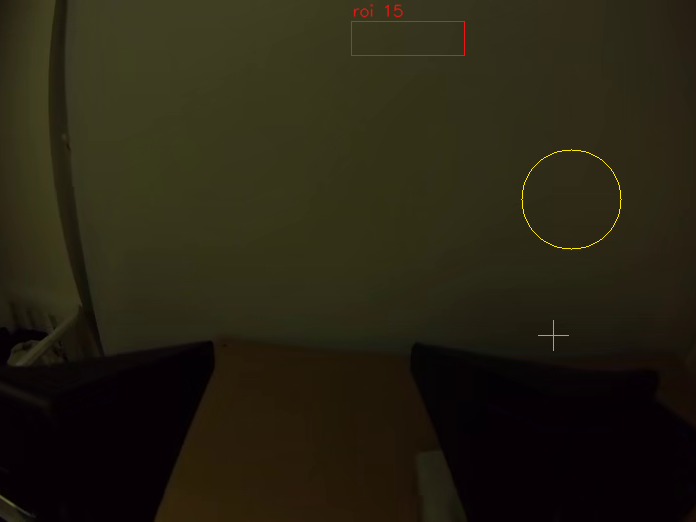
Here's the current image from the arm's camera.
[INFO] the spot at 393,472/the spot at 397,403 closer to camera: The spot at 393,472
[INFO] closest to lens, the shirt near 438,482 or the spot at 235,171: The shirt near 438,482
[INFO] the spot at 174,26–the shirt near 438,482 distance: 79.3 cm
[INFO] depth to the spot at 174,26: 39.8 cm
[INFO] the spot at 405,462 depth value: 39.4 cm
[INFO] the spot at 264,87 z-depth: 45.0 cm
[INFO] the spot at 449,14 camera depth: 39.2 cm
